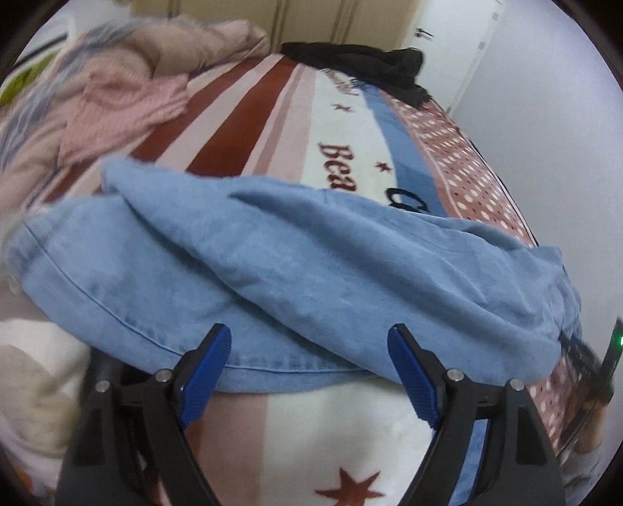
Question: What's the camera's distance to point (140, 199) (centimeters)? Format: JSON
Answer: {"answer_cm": 13.8}

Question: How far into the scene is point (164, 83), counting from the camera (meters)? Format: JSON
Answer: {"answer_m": 0.342}

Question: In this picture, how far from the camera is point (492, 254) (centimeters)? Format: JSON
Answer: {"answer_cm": 21.0}

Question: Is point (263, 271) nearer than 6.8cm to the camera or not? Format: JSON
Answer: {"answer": false}

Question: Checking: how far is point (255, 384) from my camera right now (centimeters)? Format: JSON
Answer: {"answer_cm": 13.6}

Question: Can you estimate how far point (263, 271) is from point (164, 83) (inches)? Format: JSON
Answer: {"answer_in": 21.1}

